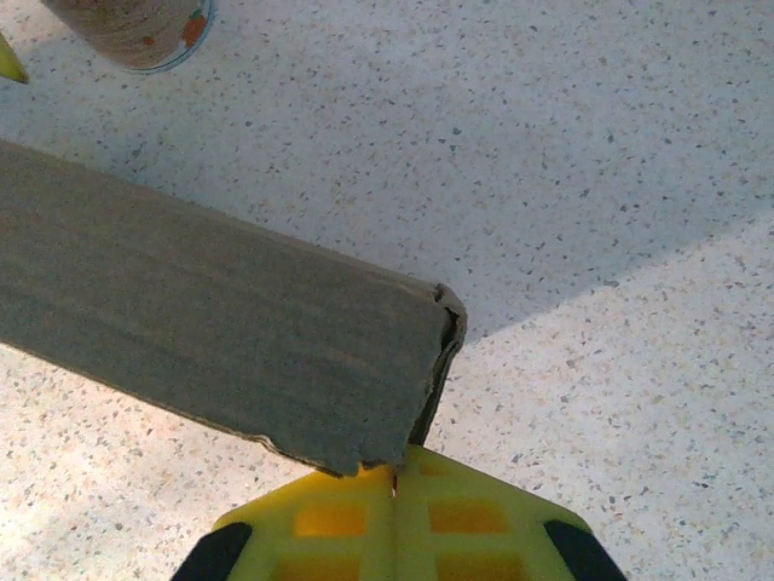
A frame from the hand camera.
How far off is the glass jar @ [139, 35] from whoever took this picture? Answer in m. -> about 0.230 metres
